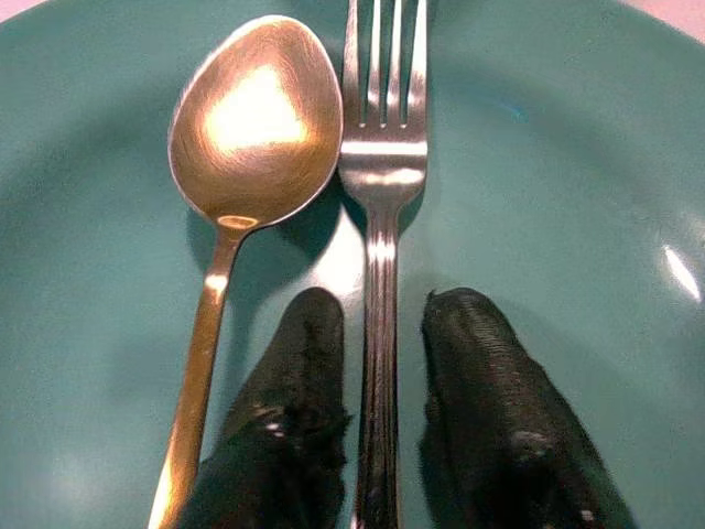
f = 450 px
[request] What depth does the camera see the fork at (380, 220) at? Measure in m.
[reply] 0.105m.
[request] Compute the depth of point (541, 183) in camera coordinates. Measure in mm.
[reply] 111mm.
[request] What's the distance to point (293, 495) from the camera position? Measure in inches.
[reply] 2.5in.
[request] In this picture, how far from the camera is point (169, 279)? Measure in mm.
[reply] 106mm.
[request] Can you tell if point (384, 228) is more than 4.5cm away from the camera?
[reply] Yes.
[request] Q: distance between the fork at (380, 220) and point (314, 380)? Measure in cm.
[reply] 4.5cm.
